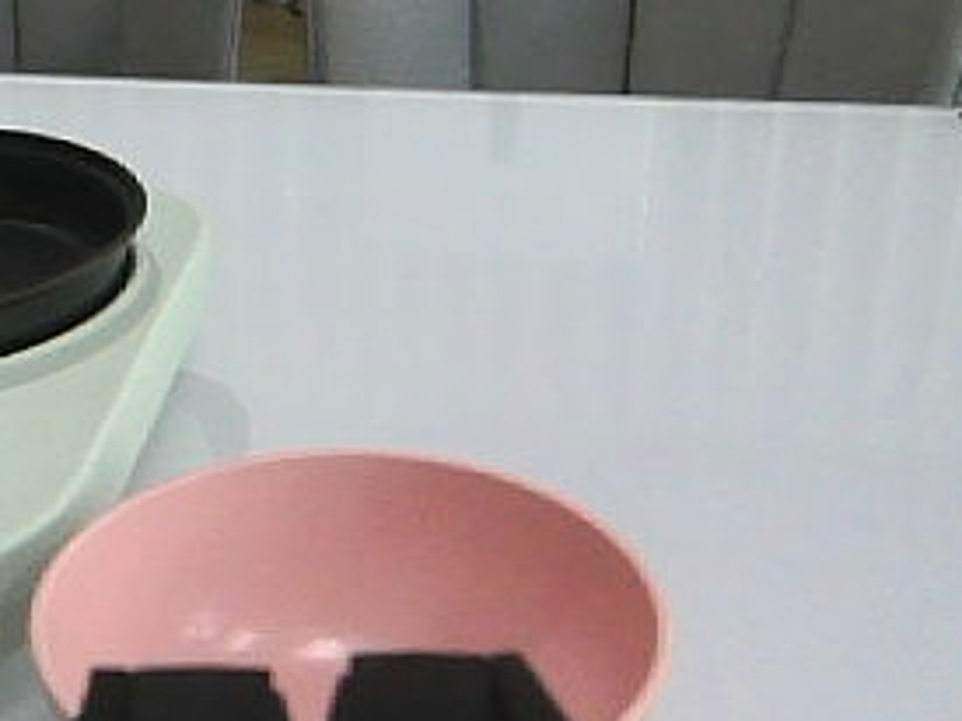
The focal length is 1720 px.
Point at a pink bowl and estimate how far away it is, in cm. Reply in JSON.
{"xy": [292, 565], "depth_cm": 41.4}
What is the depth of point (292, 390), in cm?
58.5
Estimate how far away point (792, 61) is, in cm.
126.4
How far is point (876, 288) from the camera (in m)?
0.660
